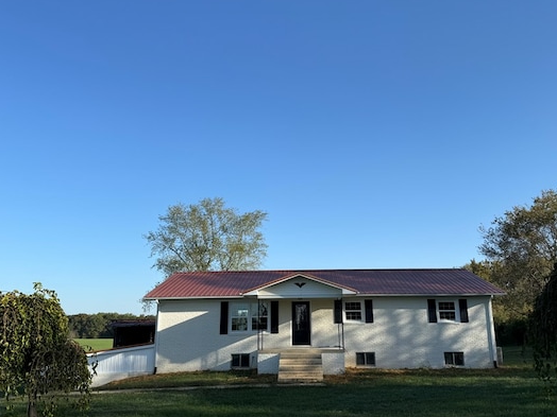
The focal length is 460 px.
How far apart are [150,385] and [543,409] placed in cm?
1181

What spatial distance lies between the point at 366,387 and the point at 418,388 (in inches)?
61.0

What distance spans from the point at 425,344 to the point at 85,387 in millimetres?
13639

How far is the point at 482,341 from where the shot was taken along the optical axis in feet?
61.6

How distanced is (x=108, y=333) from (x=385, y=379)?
6480cm

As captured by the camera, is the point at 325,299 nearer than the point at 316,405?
No

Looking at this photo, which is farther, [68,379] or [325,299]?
[325,299]

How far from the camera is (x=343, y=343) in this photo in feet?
62.2

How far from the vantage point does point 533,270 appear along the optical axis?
35.7 meters

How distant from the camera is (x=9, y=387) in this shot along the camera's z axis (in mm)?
9268

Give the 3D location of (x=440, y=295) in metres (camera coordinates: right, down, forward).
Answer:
(6.78, 3.66, 18.91)

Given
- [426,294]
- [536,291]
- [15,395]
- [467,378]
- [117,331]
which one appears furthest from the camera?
[536,291]

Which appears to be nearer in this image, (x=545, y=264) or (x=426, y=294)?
(x=426, y=294)

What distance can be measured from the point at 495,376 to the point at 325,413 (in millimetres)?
8781

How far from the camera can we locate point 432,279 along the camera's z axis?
21262mm

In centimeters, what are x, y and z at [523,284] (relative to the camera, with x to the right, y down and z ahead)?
(1959, 615, 3593)

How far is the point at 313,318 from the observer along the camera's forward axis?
1941cm

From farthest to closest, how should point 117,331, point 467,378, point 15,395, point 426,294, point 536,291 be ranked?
point 536,291
point 117,331
point 426,294
point 467,378
point 15,395

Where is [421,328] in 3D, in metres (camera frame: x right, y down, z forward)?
(6.05, 5.09, 19.12)

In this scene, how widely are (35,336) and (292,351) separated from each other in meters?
10.4

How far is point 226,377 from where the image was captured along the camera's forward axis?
1692cm

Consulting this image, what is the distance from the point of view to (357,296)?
63.2ft

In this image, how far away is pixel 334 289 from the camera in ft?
59.5
